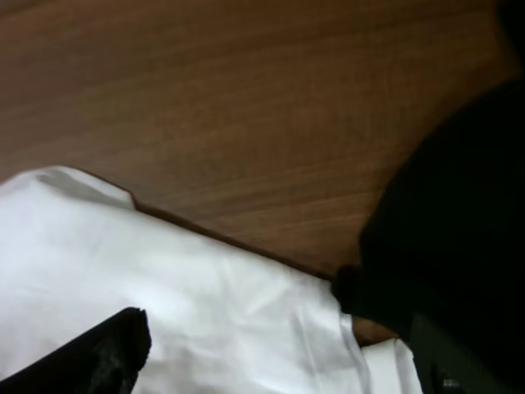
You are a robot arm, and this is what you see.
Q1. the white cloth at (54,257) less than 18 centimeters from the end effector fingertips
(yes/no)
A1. no

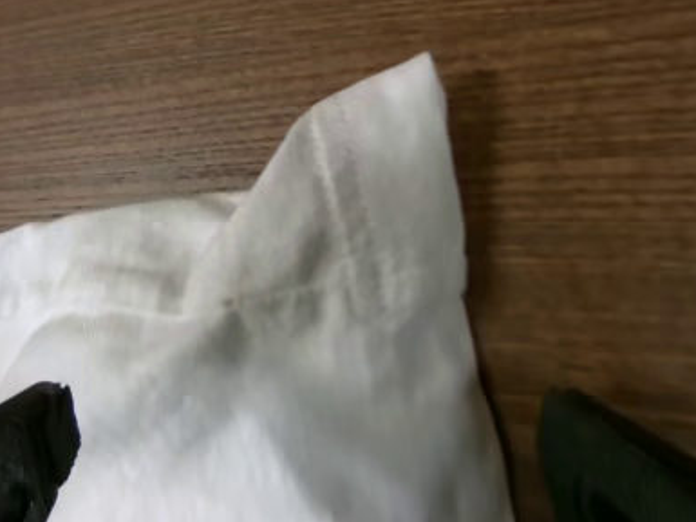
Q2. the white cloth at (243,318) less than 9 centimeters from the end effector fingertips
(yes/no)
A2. yes

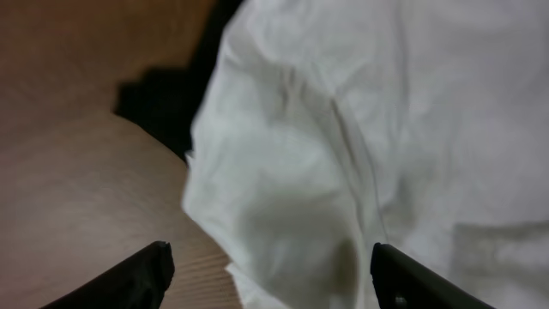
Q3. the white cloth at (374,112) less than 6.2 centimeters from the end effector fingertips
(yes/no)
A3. no

